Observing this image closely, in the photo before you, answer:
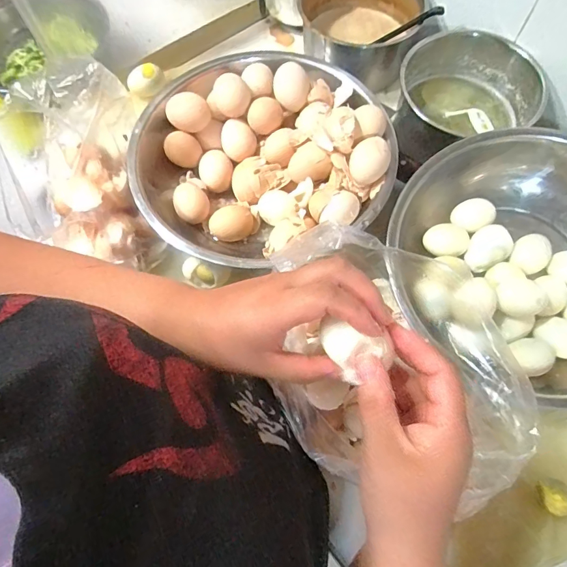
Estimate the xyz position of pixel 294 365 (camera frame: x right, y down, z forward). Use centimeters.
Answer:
(0.7, 5.3, 27.3)

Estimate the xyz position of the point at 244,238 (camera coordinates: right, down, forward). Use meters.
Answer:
(-0.047, -0.054, 0.505)

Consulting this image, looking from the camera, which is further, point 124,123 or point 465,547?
point 124,123

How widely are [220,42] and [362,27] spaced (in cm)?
23.1

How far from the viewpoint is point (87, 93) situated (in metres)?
0.43

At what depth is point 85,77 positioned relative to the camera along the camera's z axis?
0.42 meters

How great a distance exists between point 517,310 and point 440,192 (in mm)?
162

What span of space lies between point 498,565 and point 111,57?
845mm

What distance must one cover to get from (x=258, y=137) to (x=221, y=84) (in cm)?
7.7

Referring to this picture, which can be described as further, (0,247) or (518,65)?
(518,65)

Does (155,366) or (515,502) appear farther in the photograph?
(515,502)

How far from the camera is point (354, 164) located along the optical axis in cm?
46.4

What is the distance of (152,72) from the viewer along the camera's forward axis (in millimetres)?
579

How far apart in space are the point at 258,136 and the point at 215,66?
4.53 inches

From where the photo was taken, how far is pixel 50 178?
1.643 ft

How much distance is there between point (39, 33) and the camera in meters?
0.57

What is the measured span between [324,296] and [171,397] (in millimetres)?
102

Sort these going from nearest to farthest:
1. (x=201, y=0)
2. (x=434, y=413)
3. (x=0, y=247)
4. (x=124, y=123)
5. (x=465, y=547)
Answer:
1. (x=434, y=413)
2. (x=0, y=247)
3. (x=465, y=547)
4. (x=124, y=123)
5. (x=201, y=0)

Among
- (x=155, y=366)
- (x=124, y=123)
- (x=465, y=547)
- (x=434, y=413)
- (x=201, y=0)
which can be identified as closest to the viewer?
(x=155, y=366)

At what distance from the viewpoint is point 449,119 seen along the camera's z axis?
582 mm

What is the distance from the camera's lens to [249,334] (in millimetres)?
263

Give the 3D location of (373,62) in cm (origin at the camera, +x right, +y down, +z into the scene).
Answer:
(12.9, -31.6, 60.0)

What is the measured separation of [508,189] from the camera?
0.49 m
